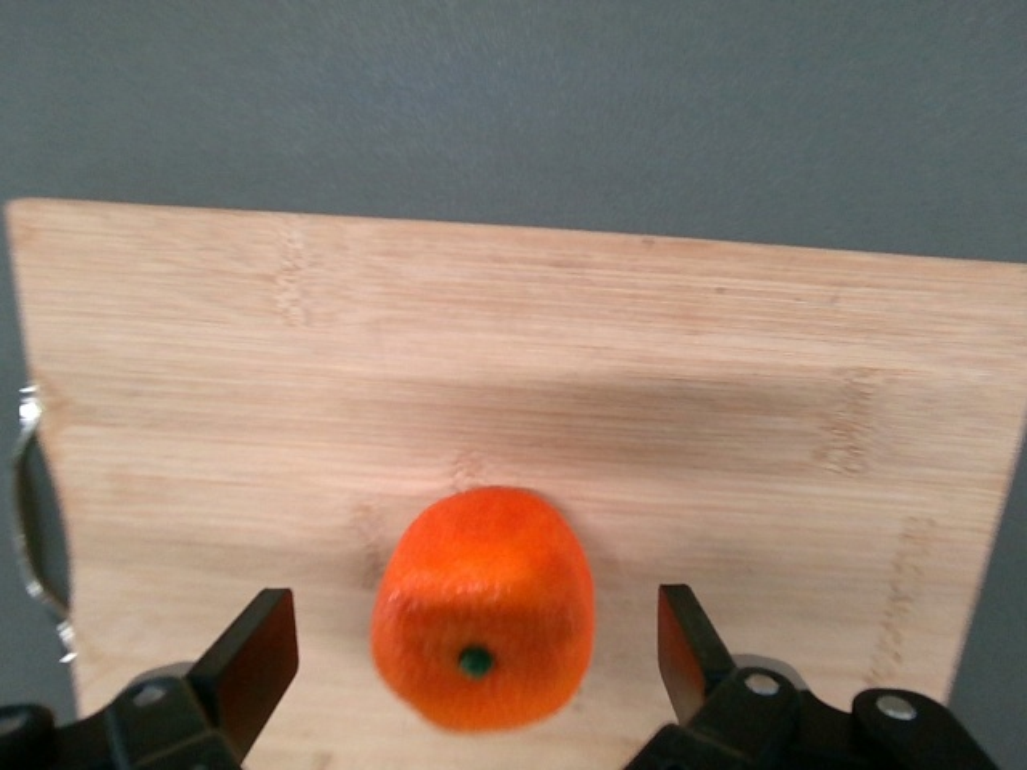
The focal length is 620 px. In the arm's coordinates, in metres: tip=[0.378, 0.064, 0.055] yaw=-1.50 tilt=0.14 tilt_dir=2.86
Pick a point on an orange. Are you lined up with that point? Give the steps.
Orange: pixel (483, 610)
Going straight down, the gripper lands at: (479, 624)
Error right in the image: about 0.001 m
Error up in the image: about 0.004 m
Image right, in the arm's axes = (cos(yaw), sin(yaw)) = (cos(-1.50), sin(-1.50)) = (0.071, -0.997)
Image up, in the arm's axes = (-sin(yaw), cos(yaw)) = (0.997, 0.071)
Move = error right * image right + error up * image up = 0.001 * (0.071, -0.997) + 0.004 * (0.997, 0.071) = (0.004, -0.001) m
Goal = tip + move = (0.378, 0.064) + (0.004, -0.001) = (0.382, 0.063) m
Distance to move = sqrt(0.004^2 + (-0.001)^2) = 0.004 m
Lined up (within 0.02 m)? 0.004 < 0.02, so yes
